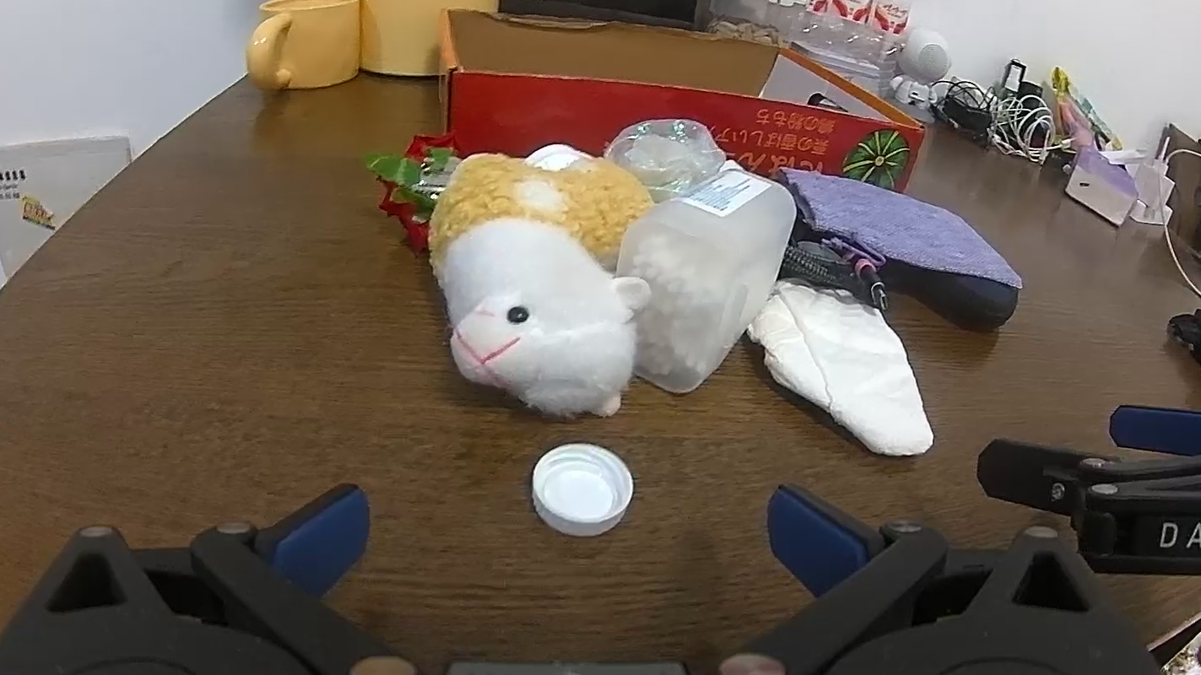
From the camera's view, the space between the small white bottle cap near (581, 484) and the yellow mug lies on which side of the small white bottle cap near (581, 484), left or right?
Left.
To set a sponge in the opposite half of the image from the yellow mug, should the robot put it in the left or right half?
Right.
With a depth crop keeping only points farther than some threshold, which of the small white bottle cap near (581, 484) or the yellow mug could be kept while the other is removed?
The yellow mug.
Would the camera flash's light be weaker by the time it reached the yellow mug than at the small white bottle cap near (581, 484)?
Yes.
